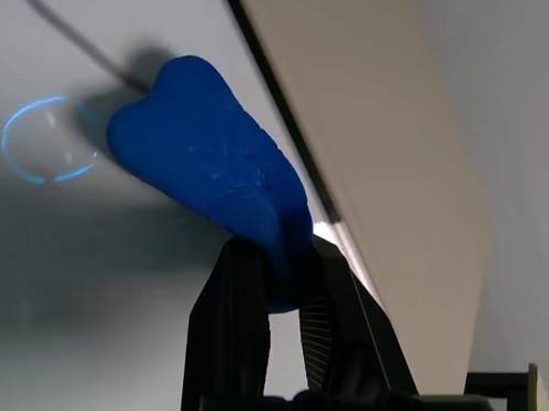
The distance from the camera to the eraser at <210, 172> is 11.7cm.
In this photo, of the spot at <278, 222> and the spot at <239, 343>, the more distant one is the spot at <278, 222>.
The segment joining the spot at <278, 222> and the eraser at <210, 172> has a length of 2.3cm.
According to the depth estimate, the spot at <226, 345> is 8.2cm from the camera.
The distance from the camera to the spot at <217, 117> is 12.0cm.
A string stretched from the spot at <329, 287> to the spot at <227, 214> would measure 3.4cm.
